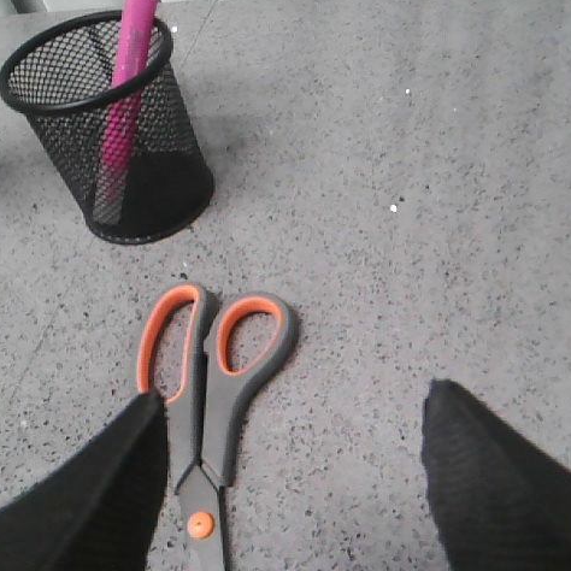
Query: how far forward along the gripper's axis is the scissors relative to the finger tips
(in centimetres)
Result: 12.4 cm
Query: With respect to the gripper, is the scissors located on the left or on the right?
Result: left
